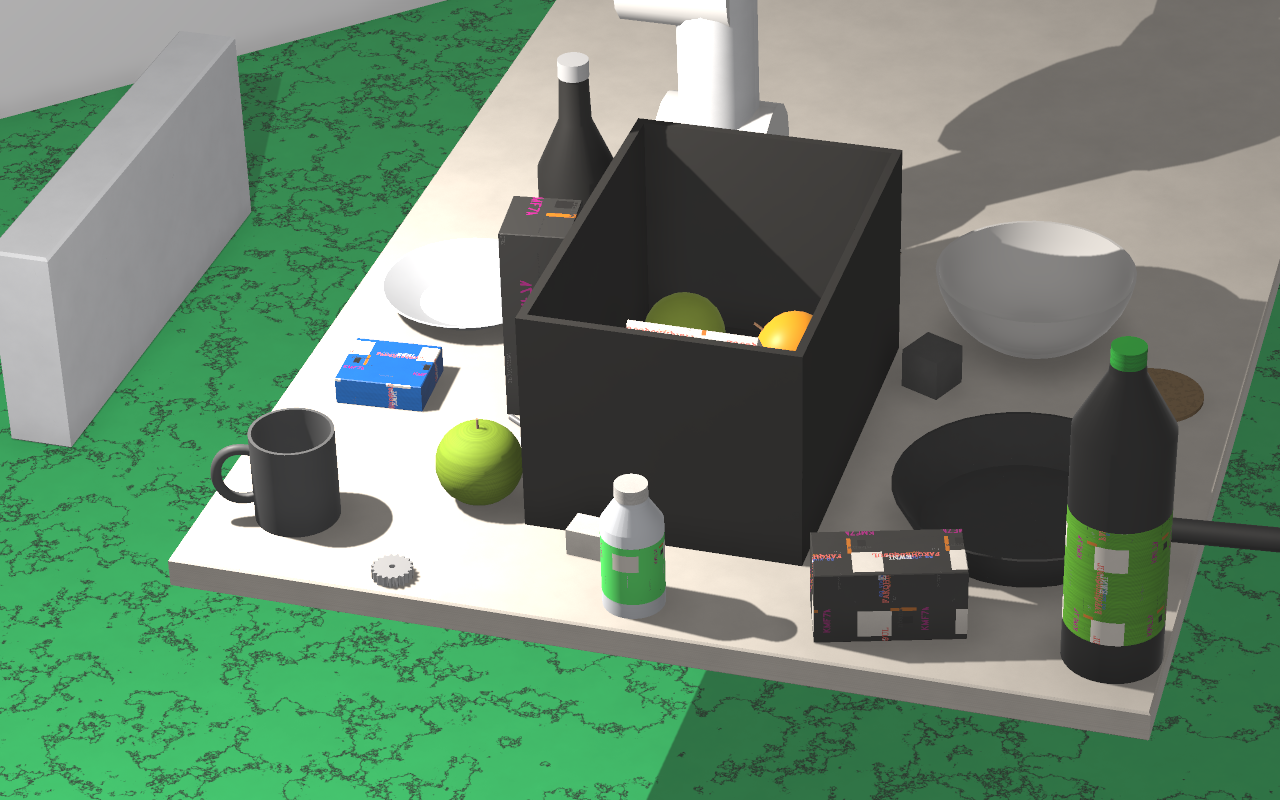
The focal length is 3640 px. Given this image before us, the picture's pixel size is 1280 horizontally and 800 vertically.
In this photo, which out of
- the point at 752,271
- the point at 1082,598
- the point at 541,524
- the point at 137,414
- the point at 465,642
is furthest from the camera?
the point at 137,414

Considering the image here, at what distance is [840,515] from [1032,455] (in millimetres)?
196

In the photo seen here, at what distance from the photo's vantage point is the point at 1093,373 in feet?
11.51

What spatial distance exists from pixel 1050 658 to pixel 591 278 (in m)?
0.58

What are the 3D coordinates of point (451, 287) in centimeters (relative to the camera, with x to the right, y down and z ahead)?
(-19.0, -11.3, 366.3)

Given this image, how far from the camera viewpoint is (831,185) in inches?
136.59

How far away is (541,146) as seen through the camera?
12.845 feet

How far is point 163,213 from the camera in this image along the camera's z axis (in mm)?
5035

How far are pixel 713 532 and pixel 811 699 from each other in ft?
3.68

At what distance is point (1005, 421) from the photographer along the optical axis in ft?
11.05

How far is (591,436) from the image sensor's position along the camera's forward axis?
3241mm

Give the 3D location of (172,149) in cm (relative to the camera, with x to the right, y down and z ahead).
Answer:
(-64.6, -34.6, 503.6)

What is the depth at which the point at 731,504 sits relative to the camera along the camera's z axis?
3.24 metres

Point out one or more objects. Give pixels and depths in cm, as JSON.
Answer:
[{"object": "pan", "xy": [1017, 497], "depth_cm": 332.6}, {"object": "box", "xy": [389, 374], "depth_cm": 348.3}]

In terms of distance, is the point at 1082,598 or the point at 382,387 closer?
the point at 1082,598

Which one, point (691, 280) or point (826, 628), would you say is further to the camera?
point (691, 280)

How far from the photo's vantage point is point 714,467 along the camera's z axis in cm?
322.0

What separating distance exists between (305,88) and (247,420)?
0.95 meters
